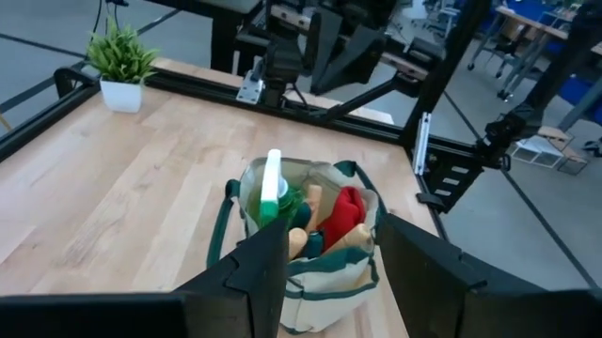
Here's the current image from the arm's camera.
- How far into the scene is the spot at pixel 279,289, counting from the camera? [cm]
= 8.7
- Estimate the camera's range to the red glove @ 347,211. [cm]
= 34.7
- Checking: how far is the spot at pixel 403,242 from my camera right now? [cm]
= 8.4
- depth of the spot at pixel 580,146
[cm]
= 341.3
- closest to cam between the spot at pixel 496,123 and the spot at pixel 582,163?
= spot at pixel 496,123
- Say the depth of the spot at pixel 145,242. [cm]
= 40.6
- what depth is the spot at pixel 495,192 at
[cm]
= 243.6
